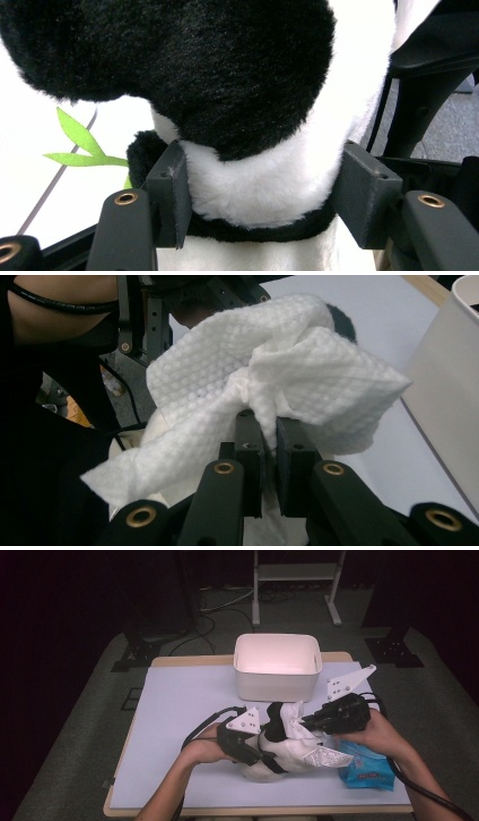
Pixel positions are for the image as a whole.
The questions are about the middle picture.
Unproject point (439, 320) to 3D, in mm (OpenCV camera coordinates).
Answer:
(204, -91, 248)

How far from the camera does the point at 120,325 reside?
16.3 cm

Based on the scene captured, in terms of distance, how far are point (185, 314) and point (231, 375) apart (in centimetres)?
11.5

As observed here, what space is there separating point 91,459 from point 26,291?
0.766 ft

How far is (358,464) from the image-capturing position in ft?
0.967

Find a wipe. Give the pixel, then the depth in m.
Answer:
(271, 377), 0.096 m

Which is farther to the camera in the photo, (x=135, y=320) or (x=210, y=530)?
(x=135, y=320)

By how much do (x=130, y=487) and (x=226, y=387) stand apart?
0.182ft

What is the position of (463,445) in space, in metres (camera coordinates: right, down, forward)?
(0.226, 0.035, 0.246)

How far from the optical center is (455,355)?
23.6 cm

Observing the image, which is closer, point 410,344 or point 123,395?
point 410,344

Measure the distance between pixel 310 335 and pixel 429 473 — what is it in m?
0.286

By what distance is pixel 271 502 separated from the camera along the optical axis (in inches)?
3.59

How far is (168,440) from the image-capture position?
0.311ft

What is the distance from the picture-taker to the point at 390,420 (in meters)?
0.323

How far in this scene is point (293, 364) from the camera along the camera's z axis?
9.2 cm

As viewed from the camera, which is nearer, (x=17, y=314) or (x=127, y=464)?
(x=127, y=464)

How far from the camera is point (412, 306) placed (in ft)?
1.477
